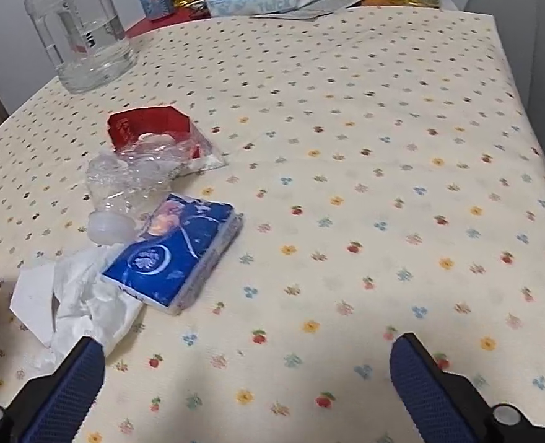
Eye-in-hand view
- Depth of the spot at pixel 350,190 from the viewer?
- roughly 0.241 m
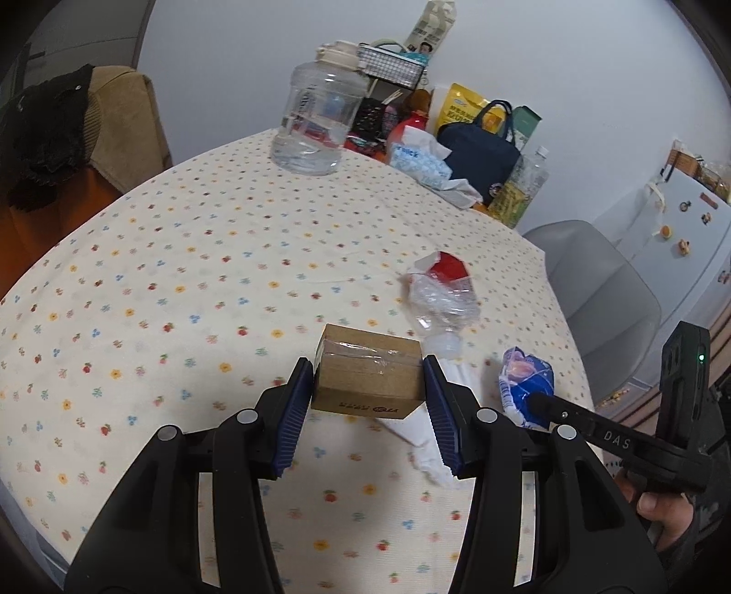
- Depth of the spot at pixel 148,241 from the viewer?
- roughly 0.203 m
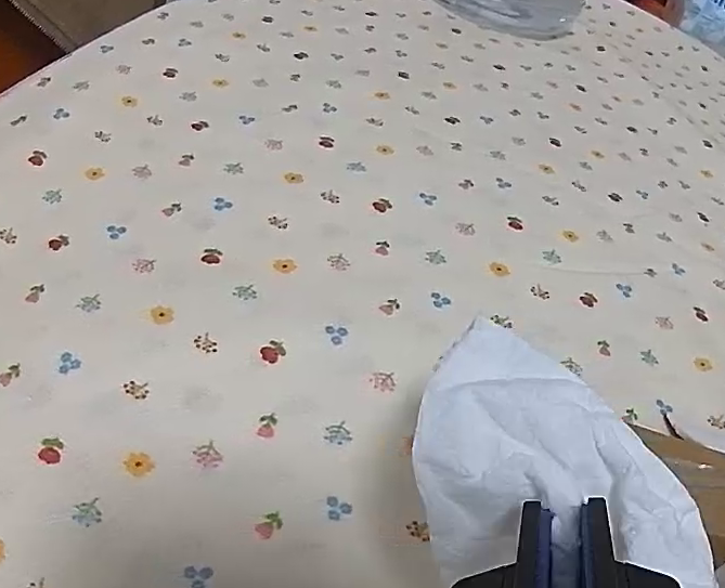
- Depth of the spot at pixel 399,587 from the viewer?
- roughly 0.155 m
